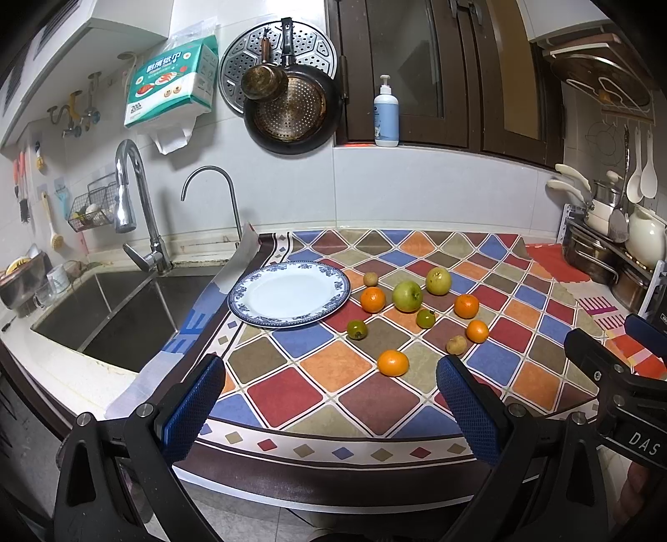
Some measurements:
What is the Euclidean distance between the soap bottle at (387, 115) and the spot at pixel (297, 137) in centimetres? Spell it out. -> Twenty-two centimetres
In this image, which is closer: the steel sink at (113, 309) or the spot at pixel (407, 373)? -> The spot at pixel (407, 373)
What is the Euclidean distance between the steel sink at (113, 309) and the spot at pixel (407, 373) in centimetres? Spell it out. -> Sixty-seven centimetres
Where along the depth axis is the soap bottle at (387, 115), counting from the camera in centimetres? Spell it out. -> Forty-nine centimetres
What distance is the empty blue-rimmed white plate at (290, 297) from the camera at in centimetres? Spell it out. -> Forty-five centimetres
